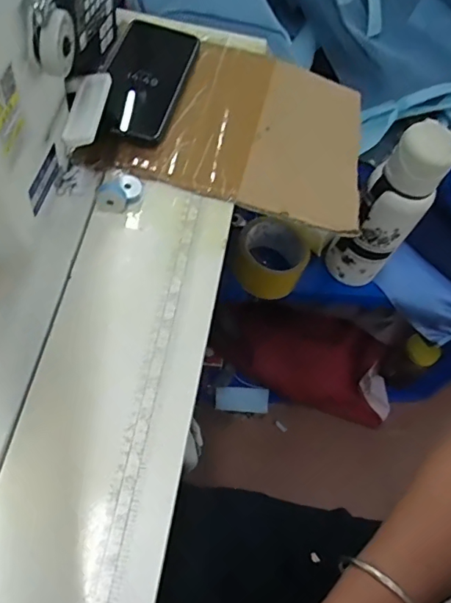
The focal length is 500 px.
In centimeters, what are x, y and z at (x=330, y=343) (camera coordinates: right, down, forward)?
(22.9, 9.5, 110.3)

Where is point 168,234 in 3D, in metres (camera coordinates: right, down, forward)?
(-0.050, -0.057, 0.442)

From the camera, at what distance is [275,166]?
1.967ft

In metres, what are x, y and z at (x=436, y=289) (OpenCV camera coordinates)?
(0.309, -0.015, 0.755)

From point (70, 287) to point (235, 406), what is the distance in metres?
0.79

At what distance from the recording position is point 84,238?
1.437 feet

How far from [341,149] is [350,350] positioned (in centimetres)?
64.2

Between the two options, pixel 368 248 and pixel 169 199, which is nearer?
pixel 169 199

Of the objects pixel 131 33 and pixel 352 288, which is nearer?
pixel 131 33

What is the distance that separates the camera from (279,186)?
0.61 metres

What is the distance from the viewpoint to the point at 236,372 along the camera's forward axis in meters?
1.14

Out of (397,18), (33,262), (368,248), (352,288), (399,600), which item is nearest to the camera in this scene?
(399,600)

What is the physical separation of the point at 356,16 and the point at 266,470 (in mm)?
885

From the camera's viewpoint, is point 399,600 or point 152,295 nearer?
point 399,600

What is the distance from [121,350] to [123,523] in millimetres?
130

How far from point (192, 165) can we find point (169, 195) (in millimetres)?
43

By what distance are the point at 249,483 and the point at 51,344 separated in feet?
2.84

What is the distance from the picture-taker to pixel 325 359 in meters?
1.11

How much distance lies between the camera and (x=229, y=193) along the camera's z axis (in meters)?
0.47

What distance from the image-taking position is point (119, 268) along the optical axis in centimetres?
42.6

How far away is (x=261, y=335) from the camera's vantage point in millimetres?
1111

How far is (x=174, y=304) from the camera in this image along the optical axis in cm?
40.7

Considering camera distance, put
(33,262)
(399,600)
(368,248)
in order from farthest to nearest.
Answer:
1. (368,248)
2. (33,262)
3. (399,600)
